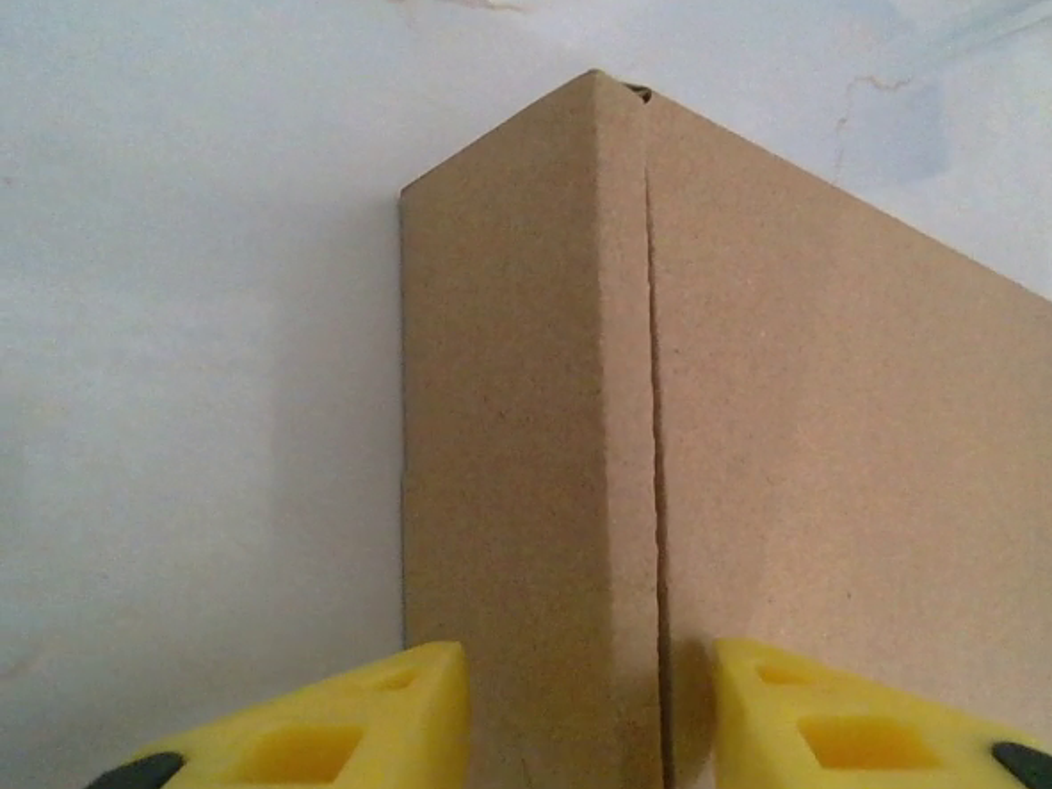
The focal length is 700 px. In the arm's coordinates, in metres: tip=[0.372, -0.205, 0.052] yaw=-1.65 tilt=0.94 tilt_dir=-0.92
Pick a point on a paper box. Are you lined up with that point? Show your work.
Paper box: at (855, 488)
Going straight down, the gripper lands at: (582, 676)
Error right in the image ~ 0.055 m
Error up in the image ~ 0.024 m
Image right, in the arm's axes = (cos(yaw), sin(yaw)) = (cos(-1.65), sin(-1.65)) = (-0.079, -0.997)
Image up, in the arm's axes = (-sin(yaw), cos(yaw)) = (0.997, -0.079)
Move = error right * image right + error up * image up = 0.055 * (-0.079, -0.997) + 0.024 * (0.997, -0.079) = (0.020, -0.057) m
New position = tip + move = (0.372, -0.205) + (0.020, -0.057) = (0.392, -0.262) m
Distance to move = sqrt(0.020**2 + (-0.057)**2) = 0.060 m
Lined up (within 0.02 m)? 0.060 >= 0.02, so no
